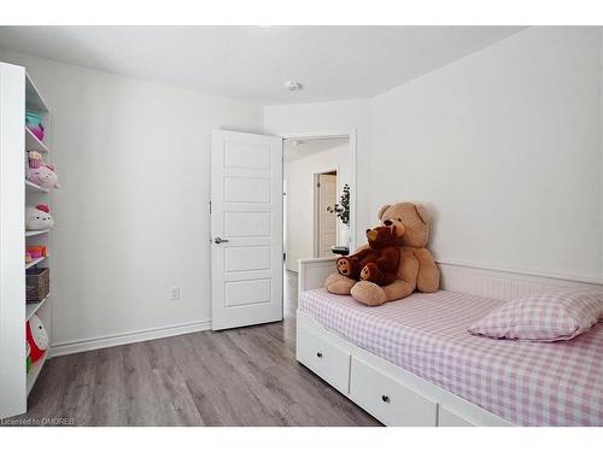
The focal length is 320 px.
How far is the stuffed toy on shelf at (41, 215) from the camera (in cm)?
194.3
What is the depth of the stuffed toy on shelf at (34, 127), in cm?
205.3
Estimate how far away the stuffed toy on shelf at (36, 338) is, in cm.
199.6
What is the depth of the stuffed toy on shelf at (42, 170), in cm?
193.0
